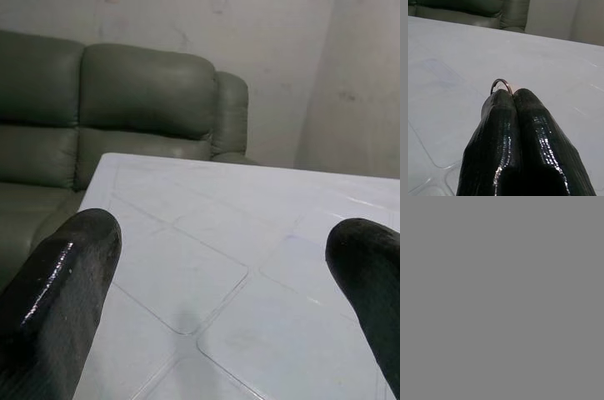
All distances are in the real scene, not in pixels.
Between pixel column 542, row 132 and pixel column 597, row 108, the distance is 12 inches.
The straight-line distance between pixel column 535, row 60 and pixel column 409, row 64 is 10 inches.
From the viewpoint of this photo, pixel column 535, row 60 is 19 inches away.
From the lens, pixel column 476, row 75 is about 14 inches away.
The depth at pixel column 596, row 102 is 14 inches.
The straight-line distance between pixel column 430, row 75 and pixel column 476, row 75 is 3 inches.
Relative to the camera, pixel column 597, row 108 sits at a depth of 13 inches.
